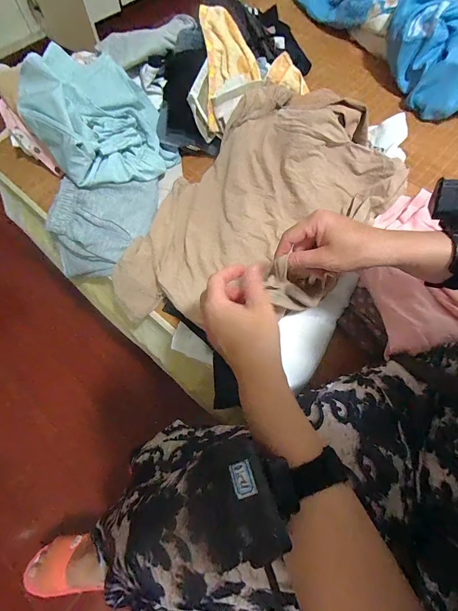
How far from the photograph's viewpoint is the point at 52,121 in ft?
1.838

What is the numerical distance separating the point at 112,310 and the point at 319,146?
53.1cm

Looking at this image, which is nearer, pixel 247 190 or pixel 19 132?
pixel 247 190

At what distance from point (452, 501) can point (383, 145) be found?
638 mm

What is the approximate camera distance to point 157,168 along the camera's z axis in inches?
23.80

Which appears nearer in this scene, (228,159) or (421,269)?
(421,269)

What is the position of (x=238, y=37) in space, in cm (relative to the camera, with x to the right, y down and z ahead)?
(1.8, -52.3, 58.3)

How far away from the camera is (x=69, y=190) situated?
58.4 centimetres

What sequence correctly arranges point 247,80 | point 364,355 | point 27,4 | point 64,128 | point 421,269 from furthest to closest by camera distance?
point 27,4, point 247,80, point 64,128, point 364,355, point 421,269

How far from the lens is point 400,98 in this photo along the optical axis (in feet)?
2.546

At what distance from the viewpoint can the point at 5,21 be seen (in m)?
1.365

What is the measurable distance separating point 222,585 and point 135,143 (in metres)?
0.677

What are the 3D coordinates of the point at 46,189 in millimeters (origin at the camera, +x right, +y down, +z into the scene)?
(-415, -265, 680)

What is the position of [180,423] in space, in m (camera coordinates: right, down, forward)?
(-0.066, 0.161, 0.407)

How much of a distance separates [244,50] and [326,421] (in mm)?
694

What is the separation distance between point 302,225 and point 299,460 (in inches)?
9.50

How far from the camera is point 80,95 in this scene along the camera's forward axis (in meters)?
0.584

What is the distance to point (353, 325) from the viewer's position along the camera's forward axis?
1.655 ft

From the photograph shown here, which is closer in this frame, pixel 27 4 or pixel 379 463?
pixel 379 463

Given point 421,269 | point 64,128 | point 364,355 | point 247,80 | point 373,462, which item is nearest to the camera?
point 373,462

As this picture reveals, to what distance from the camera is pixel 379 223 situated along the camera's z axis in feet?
1.652

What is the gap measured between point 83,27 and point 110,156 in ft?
4.877

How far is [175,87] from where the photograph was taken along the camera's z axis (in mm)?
596
